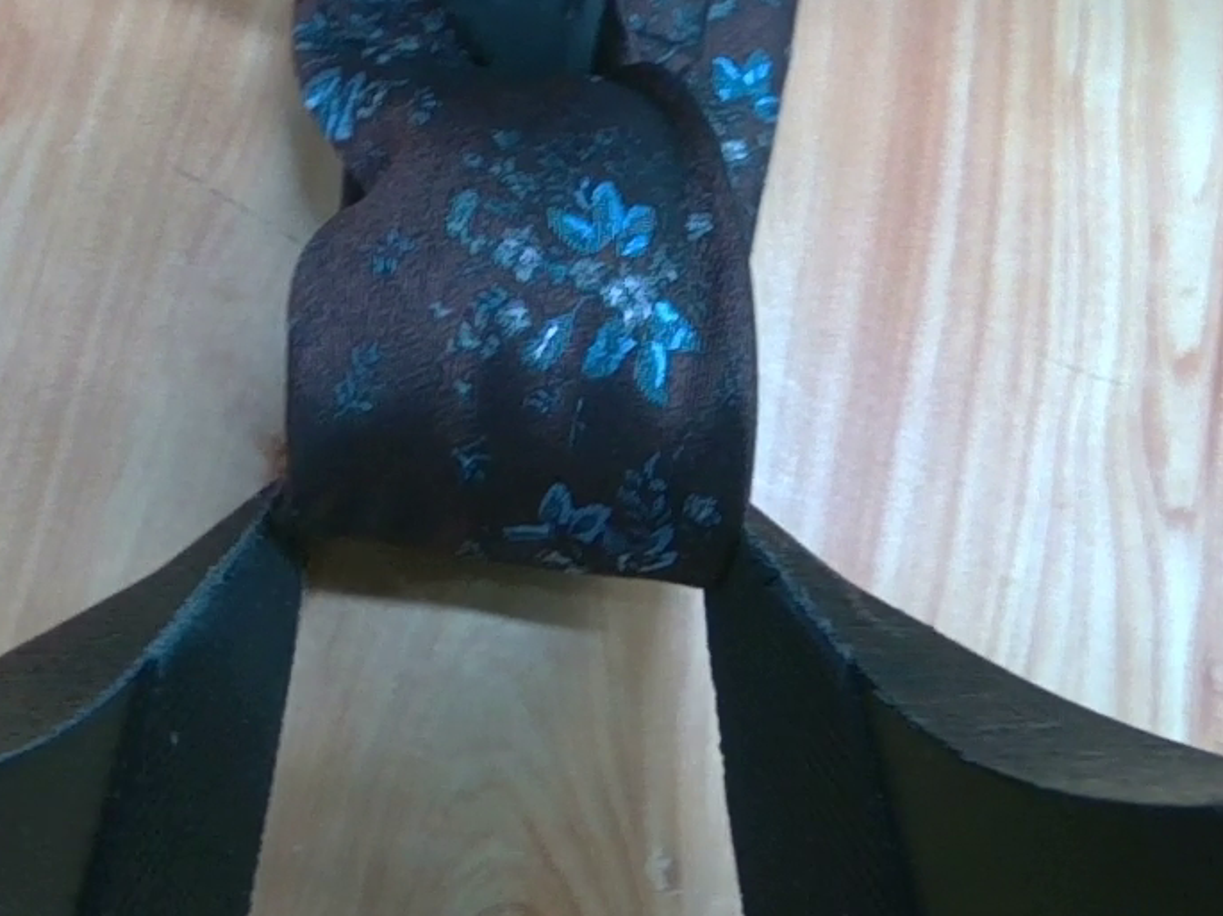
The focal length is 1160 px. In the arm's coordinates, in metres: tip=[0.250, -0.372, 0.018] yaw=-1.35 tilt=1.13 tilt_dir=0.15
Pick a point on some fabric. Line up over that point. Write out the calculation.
Fabric: at (518, 402)
Where the gripper would land: (501, 523)
Offset right in the image ≈ -0.002 m
Offset up in the image ≈ 0.009 m
Image right, in the arm's axes = (cos(yaw), sin(yaw)) = (cos(-1.35), sin(-1.35)) = (0.219, -0.976)
Image up, in the arm's axes = (-sin(yaw), cos(yaw)) = (0.976, 0.219)
Move = offset right × image right + offset up × image up = -0.002 × (0.219, -0.976) + 0.009 × (0.976, 0.219) = (0.008, 0.004) m
Goal = tip + move = (0.250, -0.372) + (0.008, 0.004) = (0.258, -0.368) m
Length of the move = √(0.008² + 0.004²) = 0.009 m
Lined up to begin with (within 0.02 m)? 0.009 < 0.02, so yes
